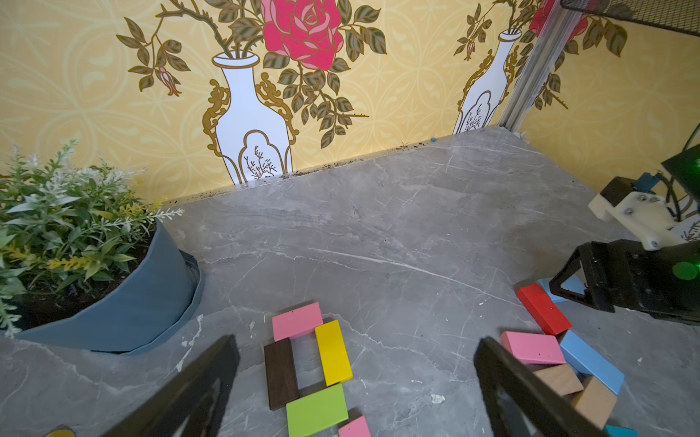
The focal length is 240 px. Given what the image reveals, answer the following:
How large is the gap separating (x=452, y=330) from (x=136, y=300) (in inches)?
13.74

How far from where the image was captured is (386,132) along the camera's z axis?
567 millimetres

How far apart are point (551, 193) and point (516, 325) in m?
0.302

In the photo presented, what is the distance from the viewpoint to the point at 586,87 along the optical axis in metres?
0.532

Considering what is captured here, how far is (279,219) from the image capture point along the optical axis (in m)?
0.426

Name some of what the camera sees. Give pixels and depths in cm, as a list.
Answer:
- pink block [296, 321]: 30.4 cm

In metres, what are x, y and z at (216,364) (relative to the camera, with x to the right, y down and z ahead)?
(-0.046, 0.049, 0.083)

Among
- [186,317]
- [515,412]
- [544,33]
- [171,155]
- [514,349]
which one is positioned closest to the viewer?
[515,412]

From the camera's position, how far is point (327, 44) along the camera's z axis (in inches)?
15.94

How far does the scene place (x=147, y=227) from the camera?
0.803 feet

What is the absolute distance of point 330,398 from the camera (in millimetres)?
256

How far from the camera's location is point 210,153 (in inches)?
17.46

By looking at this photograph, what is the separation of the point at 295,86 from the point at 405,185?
26.6 cm

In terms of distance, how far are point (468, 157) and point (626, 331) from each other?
1.210ft

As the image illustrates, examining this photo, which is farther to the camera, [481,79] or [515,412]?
[481,79]

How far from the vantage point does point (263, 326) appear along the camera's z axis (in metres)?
0.312

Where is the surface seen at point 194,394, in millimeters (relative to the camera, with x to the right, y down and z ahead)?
(-47, 51, 72)

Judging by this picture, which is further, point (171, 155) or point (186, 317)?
point (171, 155)
